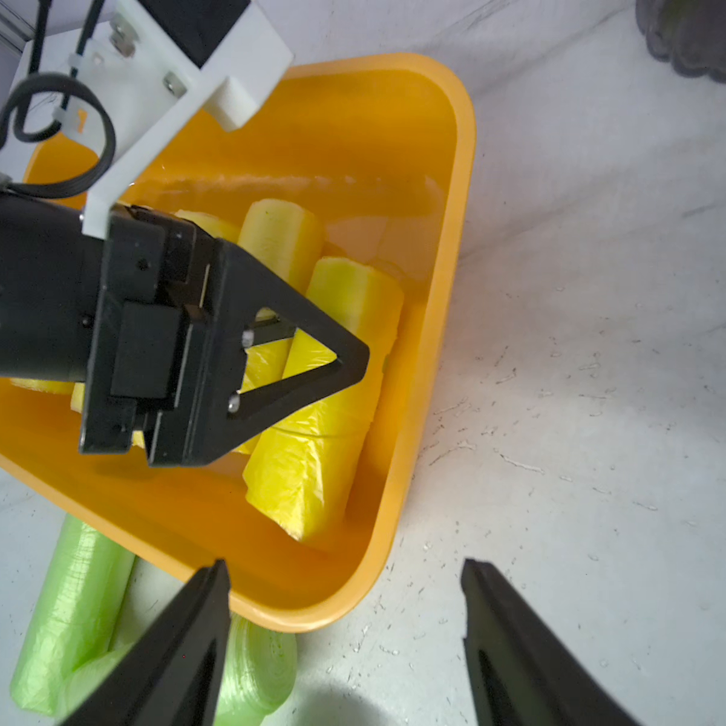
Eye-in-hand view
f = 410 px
Question: Determine the lateral and vertical displacement of the end effector required to align it with the green roll at (83,591) in the end effector's frame. In metres, please.
Answer: 0.165 metres to the left; 0.153 metres down

Question: I need to center on the yellow roll at (300,467). Shift left or right?
Answer: Left

Question: How far is it, along the gripper's heading, from the fingertips to the green roll at (83,591)? In metres, please.
Answer: About 0.105 metres

Question: Give the along-axis distance from the fingertip plane to the yellow roll at (300,467). In metres, please.
Answer: About 0.091 metres

